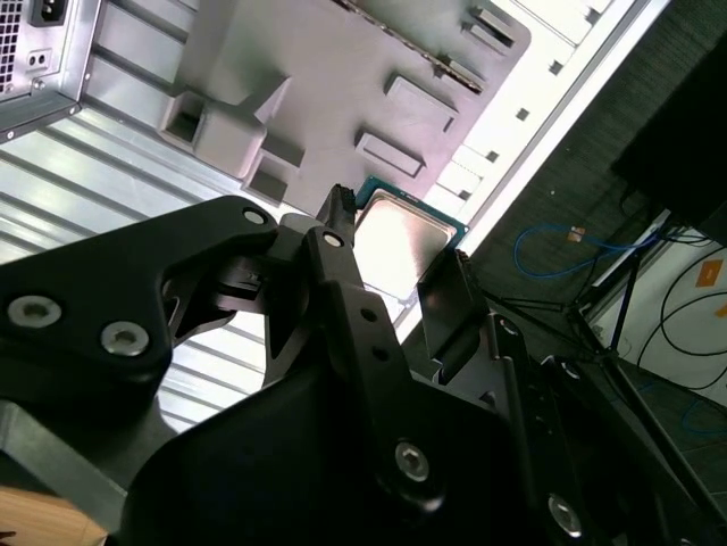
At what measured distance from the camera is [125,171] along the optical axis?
38.1 cm

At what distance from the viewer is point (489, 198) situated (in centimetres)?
40.2

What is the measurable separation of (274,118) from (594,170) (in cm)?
117.6

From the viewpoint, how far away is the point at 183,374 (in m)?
0.501

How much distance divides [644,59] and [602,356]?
0.753 m

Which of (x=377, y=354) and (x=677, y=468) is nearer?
(x=377, y=354)

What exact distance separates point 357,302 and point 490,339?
41mm

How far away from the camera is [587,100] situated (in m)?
0.353

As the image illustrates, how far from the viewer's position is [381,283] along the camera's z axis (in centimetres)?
15.4

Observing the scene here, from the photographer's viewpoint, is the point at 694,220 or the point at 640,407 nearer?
the point at 694,220

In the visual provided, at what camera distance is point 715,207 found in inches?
36.54

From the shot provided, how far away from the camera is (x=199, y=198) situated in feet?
1.294

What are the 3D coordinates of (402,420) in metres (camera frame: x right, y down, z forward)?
(0.006, 0.023, 0.069)

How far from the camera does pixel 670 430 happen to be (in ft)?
6.011

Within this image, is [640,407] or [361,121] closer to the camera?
[361,121]

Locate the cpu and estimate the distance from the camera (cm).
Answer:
(408, 241), 14.6 cm

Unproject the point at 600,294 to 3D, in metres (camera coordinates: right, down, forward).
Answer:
(0.709, 0.070, 1.330)

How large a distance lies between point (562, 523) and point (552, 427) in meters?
0.022
